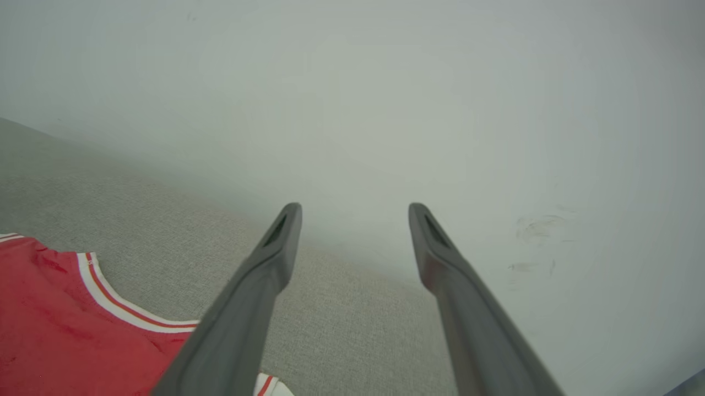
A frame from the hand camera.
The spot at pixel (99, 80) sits 55.2cm from the camera.
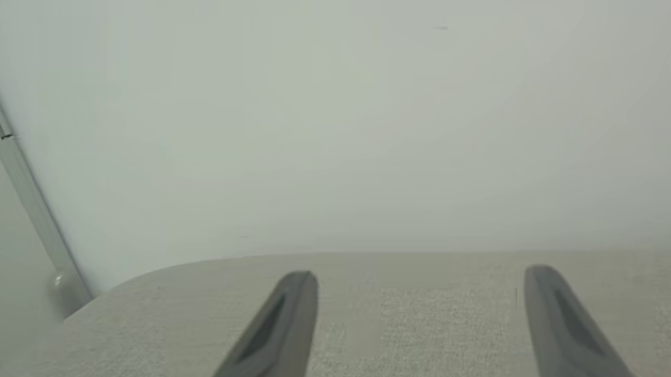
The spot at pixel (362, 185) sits 61.6cm from the camera.
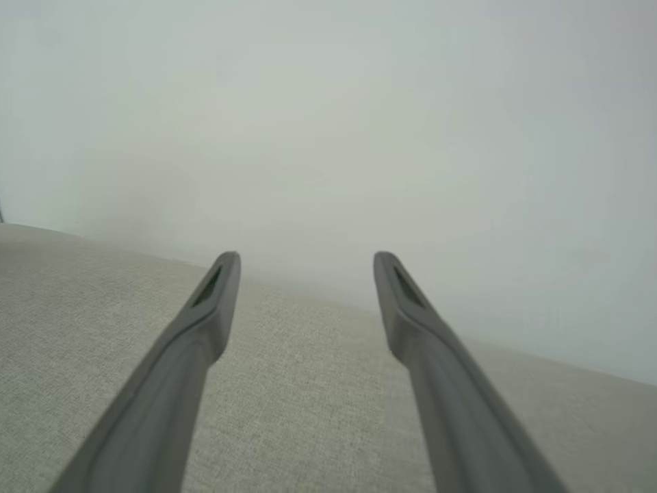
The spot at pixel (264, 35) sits 48.0cm from the camera.
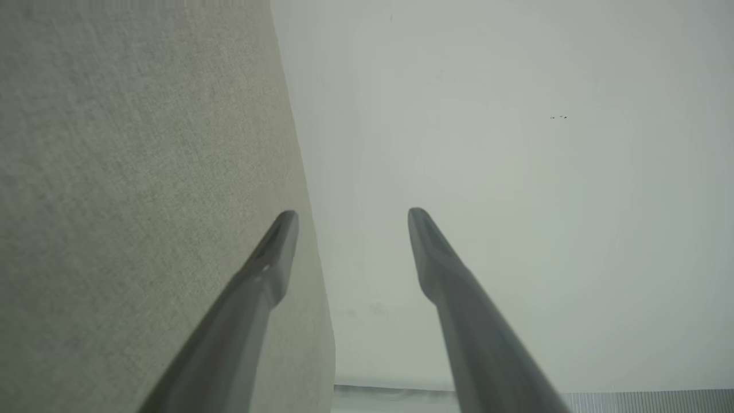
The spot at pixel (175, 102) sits 17.0cm from the camera.
